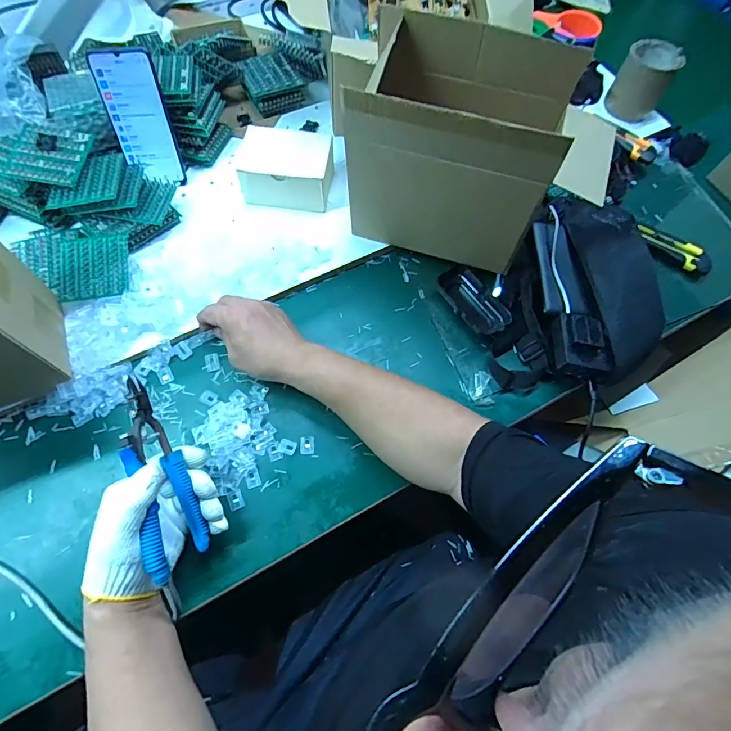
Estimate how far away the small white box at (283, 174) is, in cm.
62.7
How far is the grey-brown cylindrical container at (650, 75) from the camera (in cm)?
71.1
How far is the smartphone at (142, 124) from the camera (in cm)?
58.6
